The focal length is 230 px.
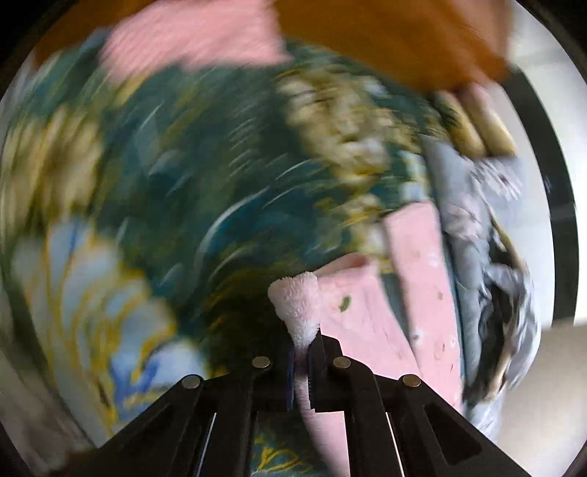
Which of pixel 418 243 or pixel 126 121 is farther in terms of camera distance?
pixel 418 243

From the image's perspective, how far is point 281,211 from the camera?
0.595 ft

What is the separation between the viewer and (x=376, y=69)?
0.417 m

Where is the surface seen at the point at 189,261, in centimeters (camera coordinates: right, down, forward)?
(-6.7, 0.4, 12.8)

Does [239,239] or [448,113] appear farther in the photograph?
[448,113]

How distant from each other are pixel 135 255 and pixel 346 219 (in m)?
0.198

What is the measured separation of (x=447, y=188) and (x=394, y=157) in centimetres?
17.4

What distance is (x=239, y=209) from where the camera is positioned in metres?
0.156

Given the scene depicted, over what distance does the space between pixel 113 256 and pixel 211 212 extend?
0.072 m

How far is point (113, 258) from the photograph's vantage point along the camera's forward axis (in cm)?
9.8

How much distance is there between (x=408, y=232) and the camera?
0.315 m

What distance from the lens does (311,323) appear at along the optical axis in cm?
10.2

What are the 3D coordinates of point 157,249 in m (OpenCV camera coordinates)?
(-0.083, -0.003, 0.116)

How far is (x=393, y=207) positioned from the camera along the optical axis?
0.303 m

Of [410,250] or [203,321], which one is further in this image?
[410,250]

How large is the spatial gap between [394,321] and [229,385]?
0.794ft

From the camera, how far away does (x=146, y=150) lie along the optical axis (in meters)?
0.116

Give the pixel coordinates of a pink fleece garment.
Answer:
(369,318)
